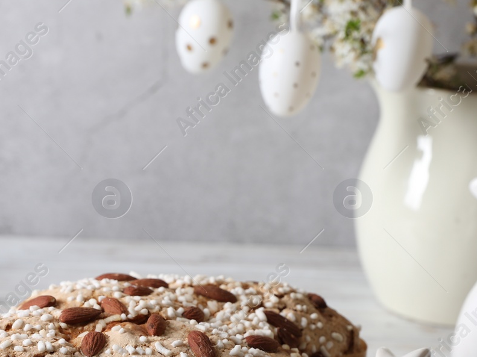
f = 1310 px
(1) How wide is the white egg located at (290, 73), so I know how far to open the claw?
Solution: 4.1 centimeters
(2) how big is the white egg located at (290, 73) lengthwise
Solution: 5.9 centimeters
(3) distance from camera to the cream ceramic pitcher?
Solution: 97.2 centimeters
